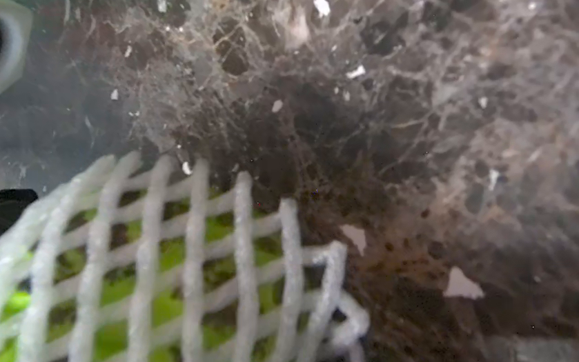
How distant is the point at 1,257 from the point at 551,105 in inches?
4.04

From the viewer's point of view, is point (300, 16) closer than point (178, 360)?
No

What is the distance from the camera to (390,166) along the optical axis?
0.104m

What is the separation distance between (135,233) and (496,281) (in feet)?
0.228

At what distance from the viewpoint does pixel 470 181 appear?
0.091 m

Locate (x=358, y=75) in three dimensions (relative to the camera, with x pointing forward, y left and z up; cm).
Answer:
(10.8, -1.7, 2.4)

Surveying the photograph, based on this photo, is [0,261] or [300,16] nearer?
[0,261]

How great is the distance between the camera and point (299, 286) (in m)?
0.093

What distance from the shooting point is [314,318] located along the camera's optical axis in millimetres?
93

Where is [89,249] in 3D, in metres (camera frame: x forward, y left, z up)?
(0.090, 0.035, -0.011)

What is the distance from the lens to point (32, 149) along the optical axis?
277 millimetres

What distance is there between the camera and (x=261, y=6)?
0.432 ft

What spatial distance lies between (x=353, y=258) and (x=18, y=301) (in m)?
0.068

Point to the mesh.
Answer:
(113, 340)

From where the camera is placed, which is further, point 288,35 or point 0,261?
point 288,35

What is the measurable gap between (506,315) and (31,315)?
8.5 centimetres

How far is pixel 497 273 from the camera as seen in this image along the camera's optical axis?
0.089 metres

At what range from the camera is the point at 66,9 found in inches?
9.13
